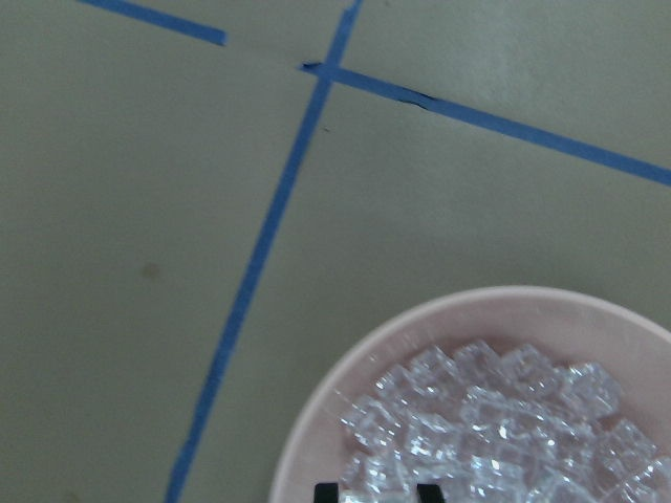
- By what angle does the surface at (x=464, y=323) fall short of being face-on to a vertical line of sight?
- around 71 deg
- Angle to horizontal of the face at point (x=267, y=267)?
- around 0 deg
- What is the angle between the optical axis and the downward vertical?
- around 9 deg
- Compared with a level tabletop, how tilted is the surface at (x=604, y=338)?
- around 76 deg
